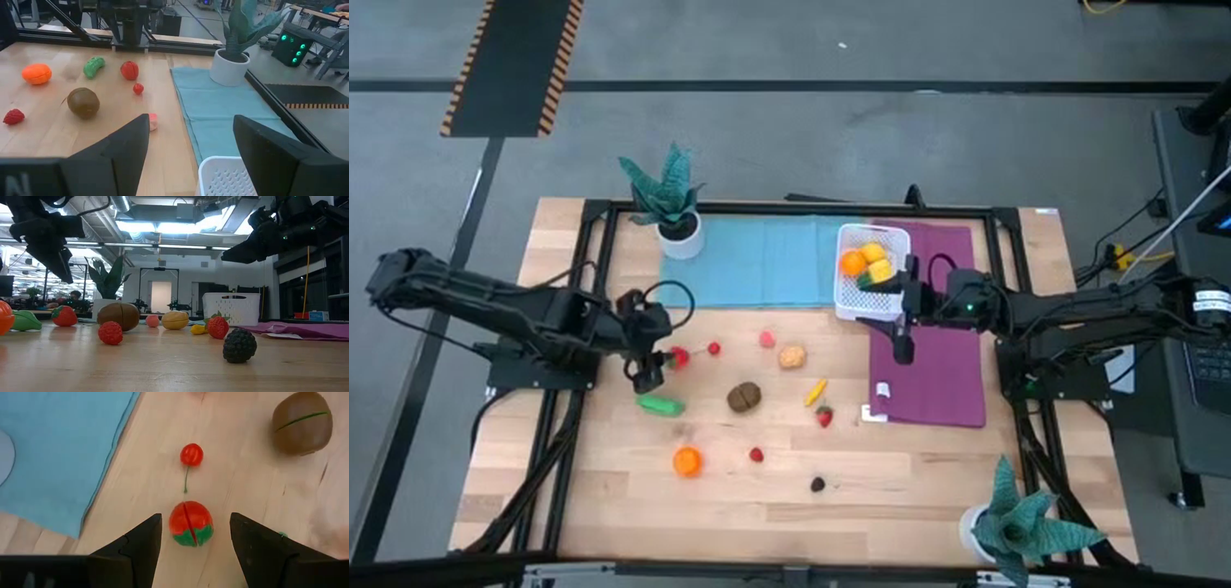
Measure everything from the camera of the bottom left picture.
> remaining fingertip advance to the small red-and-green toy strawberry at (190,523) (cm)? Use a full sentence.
Looking down the gripper's axis, the fingertips are behind the small red-and-green toy strawberry at (190,523) by 4 centimetres.
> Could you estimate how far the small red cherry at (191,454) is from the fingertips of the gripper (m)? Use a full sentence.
The Euclidean distance from the gripper fingertips to the small red cherry at (191,454) is 0.10 metres.
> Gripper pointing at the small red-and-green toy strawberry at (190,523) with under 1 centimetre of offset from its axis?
nope
